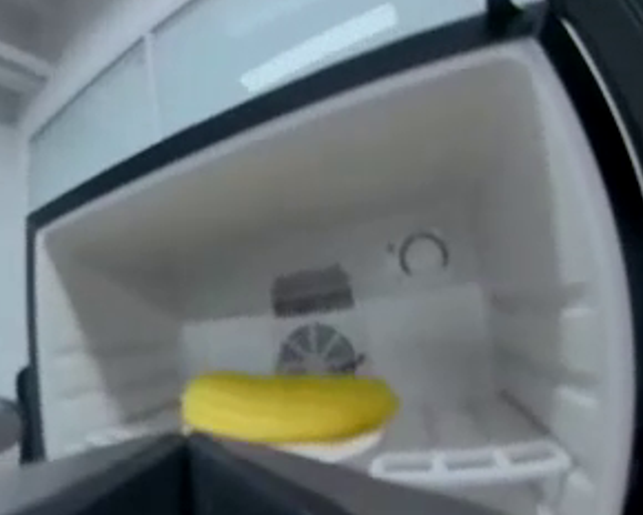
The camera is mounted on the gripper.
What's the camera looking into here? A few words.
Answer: a fridge or freezer compartment
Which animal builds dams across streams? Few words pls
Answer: the beaver
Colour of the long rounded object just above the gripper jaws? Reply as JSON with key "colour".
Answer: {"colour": "yellow"}
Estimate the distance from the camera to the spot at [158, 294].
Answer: 35.5 cm
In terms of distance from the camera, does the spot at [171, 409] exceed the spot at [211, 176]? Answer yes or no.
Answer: yes
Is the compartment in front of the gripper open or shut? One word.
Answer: Open
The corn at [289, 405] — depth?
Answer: 19.1 cm
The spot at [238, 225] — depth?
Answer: 29.2 cm
